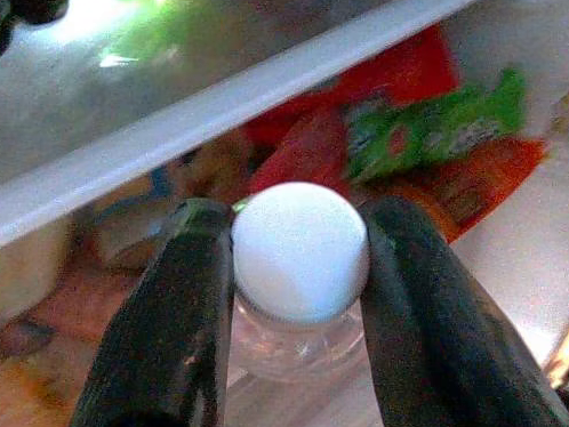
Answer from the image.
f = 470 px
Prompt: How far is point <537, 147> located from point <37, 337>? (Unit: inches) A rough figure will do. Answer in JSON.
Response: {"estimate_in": 19}

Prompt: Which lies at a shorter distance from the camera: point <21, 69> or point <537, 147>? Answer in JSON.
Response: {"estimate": "point <21, 69>"}

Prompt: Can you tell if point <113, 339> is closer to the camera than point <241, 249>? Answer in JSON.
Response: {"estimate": true}

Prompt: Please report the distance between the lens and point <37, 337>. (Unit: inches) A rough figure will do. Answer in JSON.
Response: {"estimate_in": 13}

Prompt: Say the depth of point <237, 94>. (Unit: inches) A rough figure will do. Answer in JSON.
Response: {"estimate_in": 10}

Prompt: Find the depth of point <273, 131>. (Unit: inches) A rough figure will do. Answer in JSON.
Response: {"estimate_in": 15}

